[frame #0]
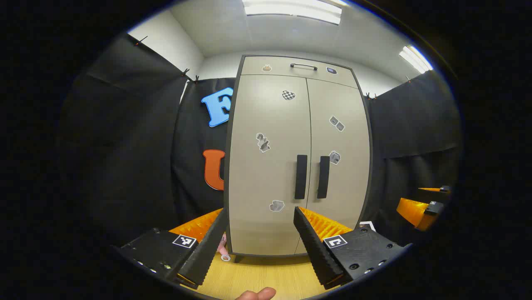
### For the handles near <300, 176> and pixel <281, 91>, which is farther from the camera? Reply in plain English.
Of the handles near <300, 176> and pixel <281, 91>, the more remote from the camera is pixel <281, 91>.

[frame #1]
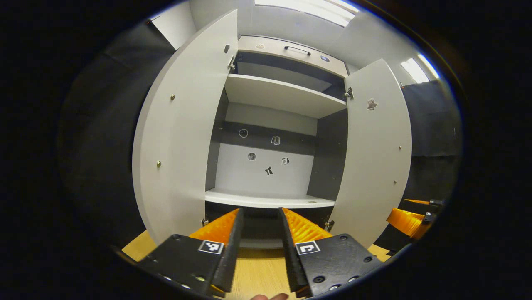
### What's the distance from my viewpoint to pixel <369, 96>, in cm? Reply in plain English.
Looking through the camera, pixel <369, 96> is about 28.1 cm away.

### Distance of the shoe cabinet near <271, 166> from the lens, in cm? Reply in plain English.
Along the camera's viewing axis, the shoe cabinet near <271, 166> is 63.1 cm out.

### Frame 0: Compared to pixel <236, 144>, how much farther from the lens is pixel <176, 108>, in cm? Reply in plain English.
The front-to-back separation from pixel <236, 144> back to pixel <176, 108> is 37.1 cm.

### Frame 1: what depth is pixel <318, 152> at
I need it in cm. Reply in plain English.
In camera coordinates, pixel <318, 152> has a depth of 62.7 cm.

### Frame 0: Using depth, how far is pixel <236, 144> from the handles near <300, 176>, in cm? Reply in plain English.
The 3D distance between pixel <236, 144> and the handles near <300, 176> comes to 21.2 cm.

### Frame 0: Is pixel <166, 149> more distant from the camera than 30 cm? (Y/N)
Y.

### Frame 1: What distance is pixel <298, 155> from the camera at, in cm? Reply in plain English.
From where the picture was taken, pixel <298, 155> is about 65.8 cm away.

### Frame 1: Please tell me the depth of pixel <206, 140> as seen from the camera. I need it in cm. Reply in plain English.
From the look of it, pixel <206, 140> is 30.4 cm from the camera.

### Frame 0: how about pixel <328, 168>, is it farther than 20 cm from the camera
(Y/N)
Y.

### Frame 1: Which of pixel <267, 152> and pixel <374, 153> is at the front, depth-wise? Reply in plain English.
Depth-wise, of pixel <267, 152> and pixel <374, 153>, the nearer is pixel <374, 153>.

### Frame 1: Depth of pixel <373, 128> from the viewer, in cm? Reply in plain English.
The camera is separated from pixel <373, 128> by 28.4 cm.

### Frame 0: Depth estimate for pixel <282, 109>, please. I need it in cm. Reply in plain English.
The distance between the lens and pixel <282, 109> is 39.3 cm.

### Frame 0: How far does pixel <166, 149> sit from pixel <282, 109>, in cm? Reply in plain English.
distance from pixel <282, 109> to pixel <166, 149> is roughly 75.9 cm

